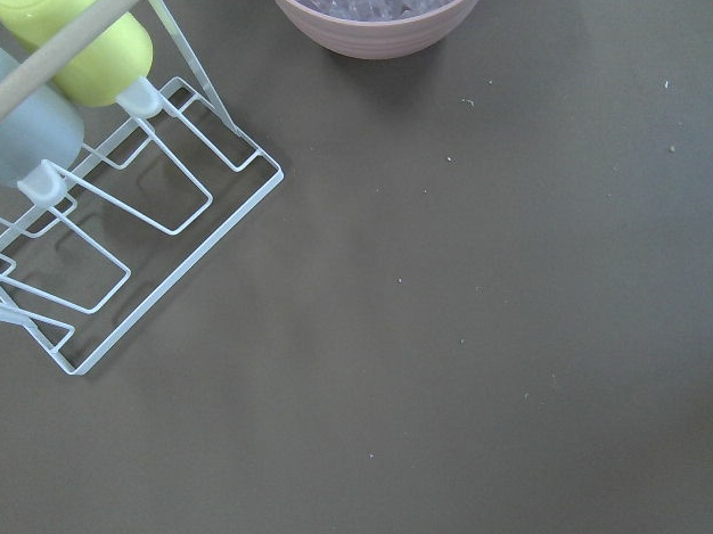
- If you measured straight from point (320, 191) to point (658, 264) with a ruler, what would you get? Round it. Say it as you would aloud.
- twenty-seven centimetres
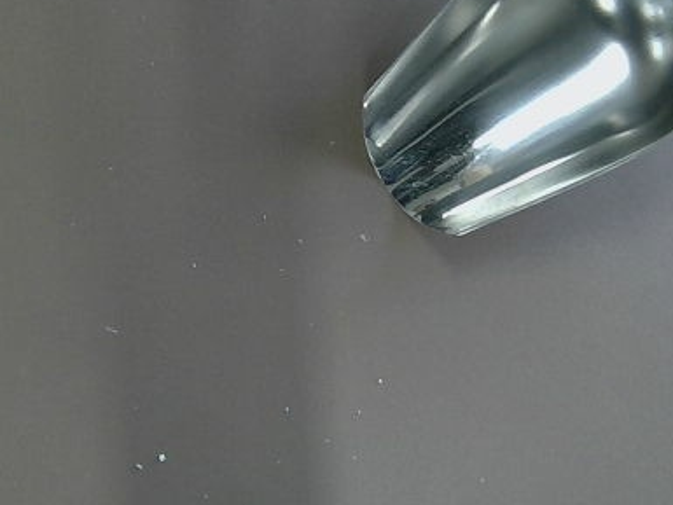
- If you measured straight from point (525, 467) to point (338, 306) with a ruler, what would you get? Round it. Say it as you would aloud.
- eleven centimetres
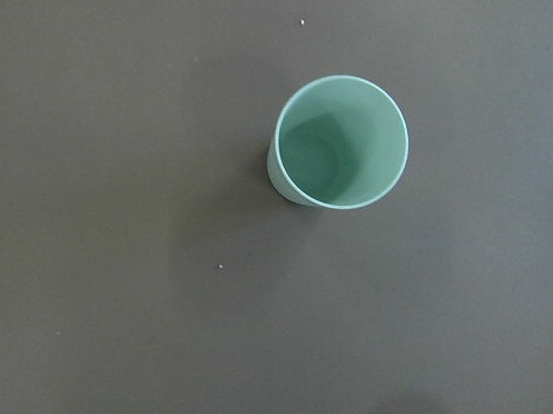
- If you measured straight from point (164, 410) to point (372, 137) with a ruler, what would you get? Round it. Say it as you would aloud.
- twenty-two centimetres
